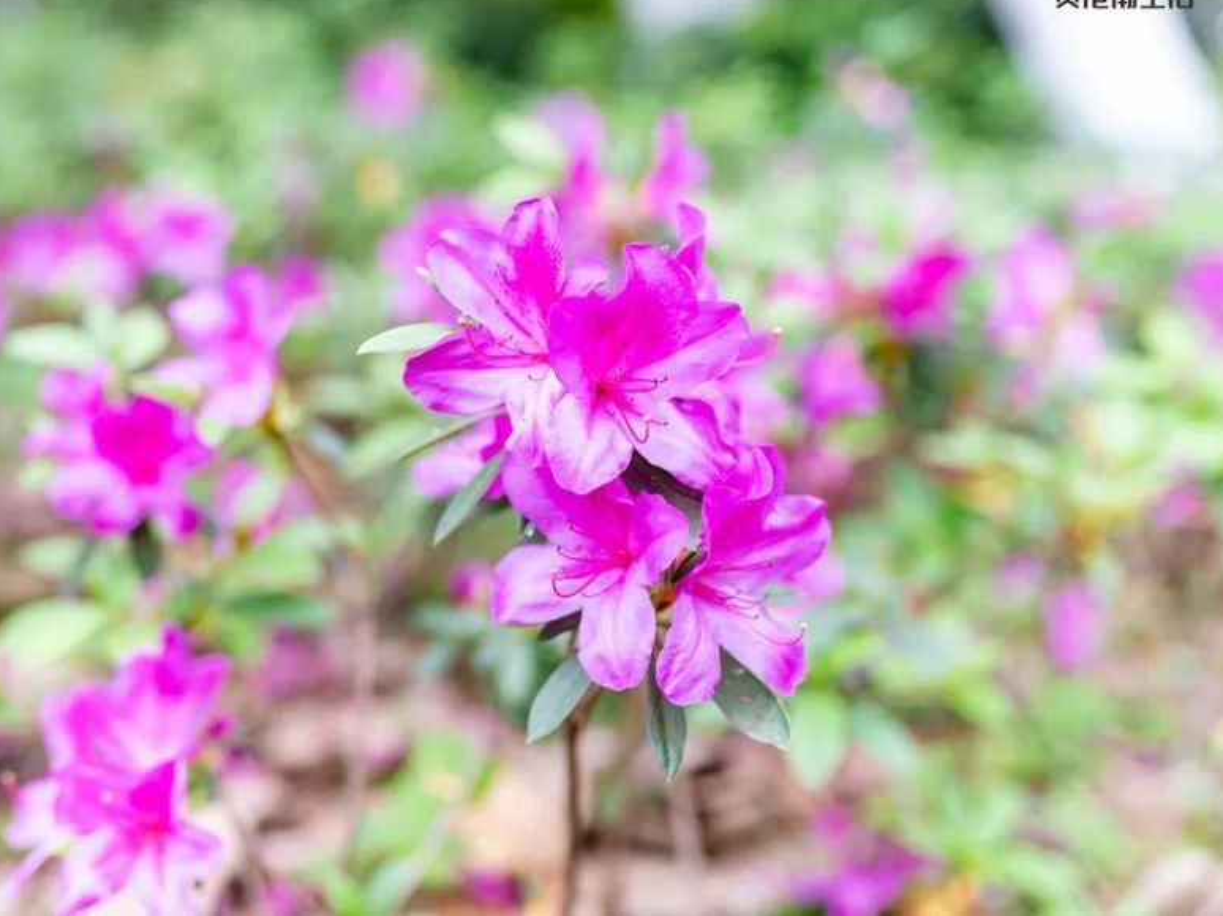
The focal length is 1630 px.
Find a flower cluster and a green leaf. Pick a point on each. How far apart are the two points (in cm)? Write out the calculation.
Flower cluster: pixel (623, 450), depth ~ 37.8 cm
Green leaf: pixel (48, 630), depth ~ 52.6 cm
Gap in the image plane ~ 18.2 cm
Depth gap = 52.6 - 37.8 = 14.8 cm
Distance = sqrt(gap in the image plane**2 + depth gap**2) = sqrt(18.2**2 + 14.8**2) = 23.5 cm
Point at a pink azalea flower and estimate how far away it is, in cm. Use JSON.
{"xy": [743, 593], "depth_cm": 40.1}
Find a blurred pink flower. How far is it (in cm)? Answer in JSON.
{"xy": [116, 455], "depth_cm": 49.9}
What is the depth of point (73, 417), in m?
0.518
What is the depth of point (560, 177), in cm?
62.4
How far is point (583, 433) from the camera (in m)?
0.378
